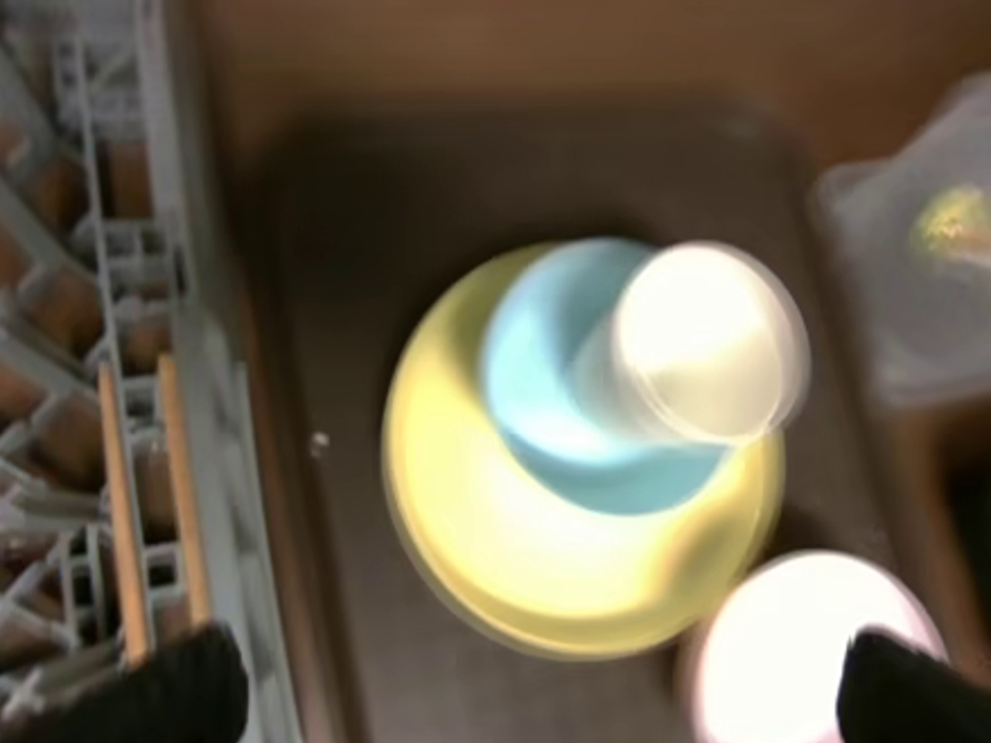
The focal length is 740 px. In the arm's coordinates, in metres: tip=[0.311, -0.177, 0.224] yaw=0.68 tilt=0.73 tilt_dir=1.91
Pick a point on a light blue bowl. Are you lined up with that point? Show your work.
Light blue bowl: pixel (621, 475)
Spot straight below the gripper: (371, 603)
Error right in the image ≈ 0.109 m
Error up in the image ≈ 0.058 m
Image right, in the arm's axes = (cos(yaw), sin(yaw)) = (cos(0.68), sin(0.68)) = (0.778, 0.629)
Image up, in the arm's axes = (-sin(yaw), cos(yaw)) = (-0.629, 0.778)
Move = error right * image right + error up * image up = 0.109 * (0.778, 0.629) + 0.058 * (-0.629, 0.778) = (0.048, 0.114) m
Goal = tip + move = (0.311, -0.177) + (0.048, 0.114) = (0.359, -0.063) m
Length of the move = sqrt(0.048^2 + 0.114^2) = 0.124 m
Lined up (within 0.02 m)? 0.124 >= 0.02, so no
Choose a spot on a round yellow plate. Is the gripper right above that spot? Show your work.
Round yellow plate: pixel (581, 583)
Spot straight below the gripper: (371, 603)
Error right in the image ≈ 0.095 m
Error up in the image ≈ 0.009 m
Image right, in the arm's axes = (cos(yaw), sin(yaw)) = (cos(0.68), sin(0.68)) = (0.778, 0.629)
Image up, in the arm's axes = (-sin(yaw), cos(yaw)) = (-0.629, 0.778)
Move = error right * image right + error up * image up = 0.095 * (0.778, 0.629) + 0.009 * (-0.629, 0.778) = (0.068, 0.067) m
Goal = tip + move = (0.311, -0.177) + (0.068, 0.067) = (0.379, -0.110) m
Length of the move = sqrt(0.068^2 + 0.067^2) = 0.095 m
Lined up (within 0.02 m)? 0.095 >= 0.02, so no
